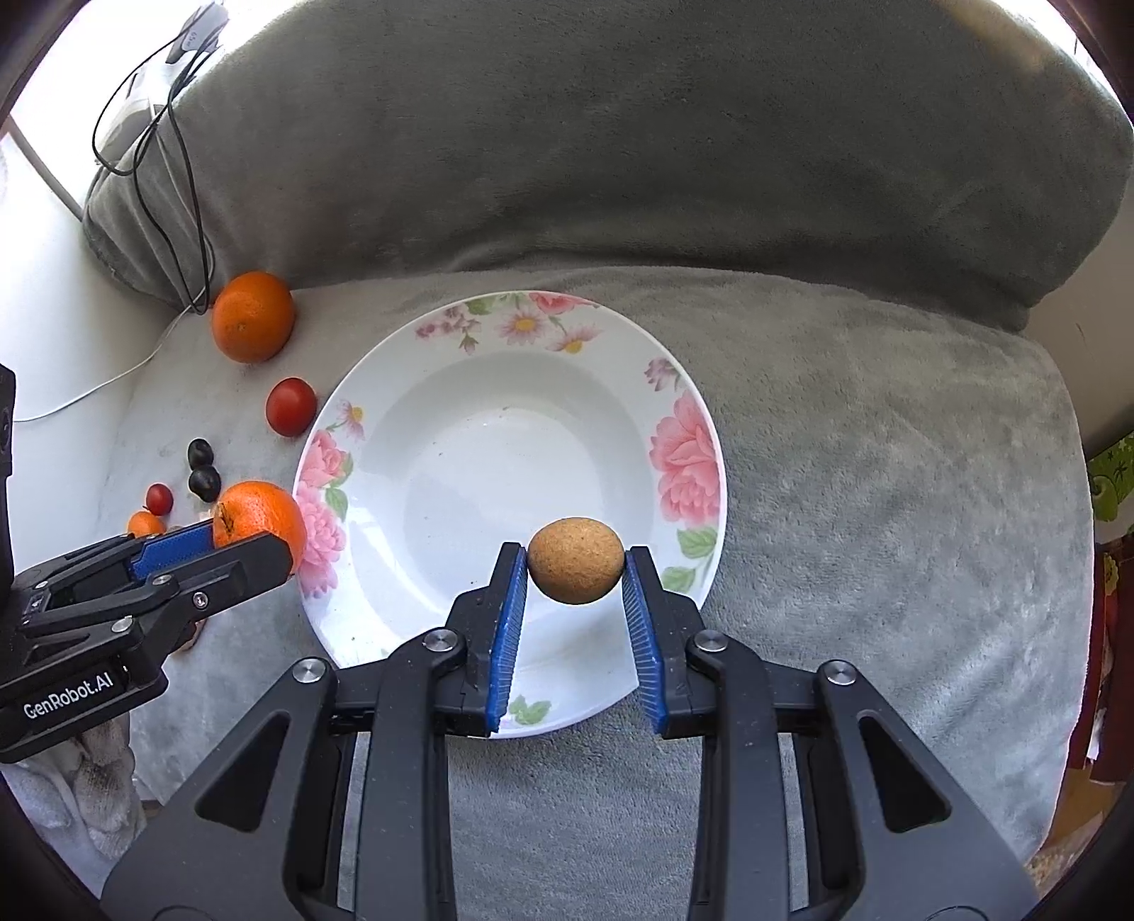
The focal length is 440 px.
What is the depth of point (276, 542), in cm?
11.9
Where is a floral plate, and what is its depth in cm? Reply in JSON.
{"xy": [505, 414], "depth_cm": 19.6}
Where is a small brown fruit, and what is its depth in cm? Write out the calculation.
Location: (576, 557)
Endpoints: (576, 517), (576, 603)
Size in pixels = 603 − 517 = 86 px
Physical size ≈ 2.4 cm
Depth = focal length × physical size ÷ size in pixels = 440 × 2.4 ÷ 86 = 12.3 cm
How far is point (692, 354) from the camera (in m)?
0.193
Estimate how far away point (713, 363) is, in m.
0.190
